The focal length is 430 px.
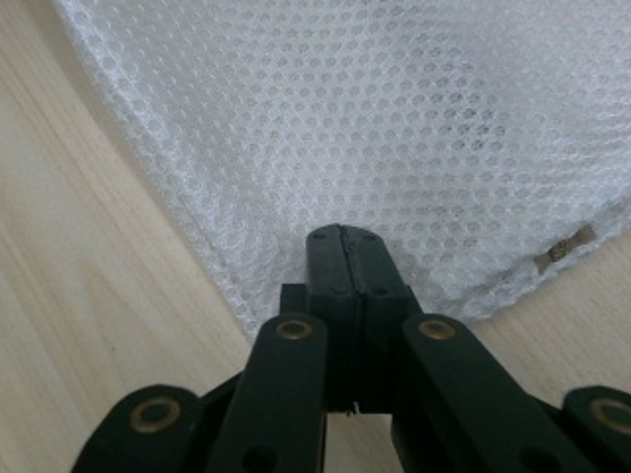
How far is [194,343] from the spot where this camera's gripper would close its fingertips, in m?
0.045

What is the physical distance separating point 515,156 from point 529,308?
0.037 m

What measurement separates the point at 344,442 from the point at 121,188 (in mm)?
93

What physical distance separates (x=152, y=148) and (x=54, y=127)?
4.2cm

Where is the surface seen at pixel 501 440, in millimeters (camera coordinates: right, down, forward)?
(20, 22, 46)

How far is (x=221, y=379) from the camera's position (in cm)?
11.4

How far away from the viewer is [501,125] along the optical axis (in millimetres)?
102

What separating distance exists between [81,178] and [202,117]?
4.5cm

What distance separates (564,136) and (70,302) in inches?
5.36

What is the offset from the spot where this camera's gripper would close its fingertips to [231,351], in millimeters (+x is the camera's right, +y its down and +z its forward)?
(-28, 25, 2)

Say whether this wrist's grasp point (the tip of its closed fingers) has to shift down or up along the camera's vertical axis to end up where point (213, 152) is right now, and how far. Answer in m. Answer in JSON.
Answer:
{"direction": "up", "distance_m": 0.027}

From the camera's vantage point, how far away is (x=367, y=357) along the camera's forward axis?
0.230 ft

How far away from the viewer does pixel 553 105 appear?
102mm

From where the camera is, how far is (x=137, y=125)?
0.353 ft

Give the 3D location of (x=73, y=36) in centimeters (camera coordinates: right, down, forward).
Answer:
(-6.4, -5.3, 11.0)

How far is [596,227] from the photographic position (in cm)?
10.8

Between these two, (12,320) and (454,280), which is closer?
(454,280)

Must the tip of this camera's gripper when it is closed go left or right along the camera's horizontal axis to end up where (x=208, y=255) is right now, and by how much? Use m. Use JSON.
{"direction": "left", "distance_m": 0.034}

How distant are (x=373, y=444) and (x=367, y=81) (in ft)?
0.297

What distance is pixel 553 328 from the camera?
4.27 inches

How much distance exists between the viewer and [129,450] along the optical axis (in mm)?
43

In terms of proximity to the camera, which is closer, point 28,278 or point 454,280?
point 454,280

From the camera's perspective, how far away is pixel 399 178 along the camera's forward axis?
10.2 centimetres

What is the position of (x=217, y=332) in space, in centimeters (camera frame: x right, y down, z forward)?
(-2.6, 2.6, 11.5)
